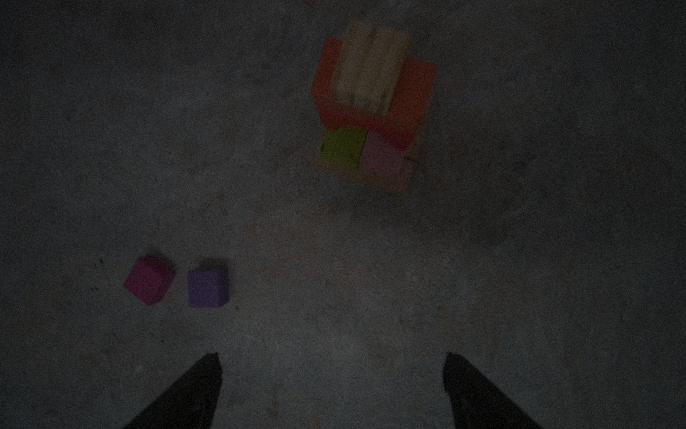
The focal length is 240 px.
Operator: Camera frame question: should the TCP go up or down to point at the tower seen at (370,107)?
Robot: Up
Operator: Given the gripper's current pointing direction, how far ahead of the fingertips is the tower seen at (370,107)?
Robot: Roughly 2.8 inches
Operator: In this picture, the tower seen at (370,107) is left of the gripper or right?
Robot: Right
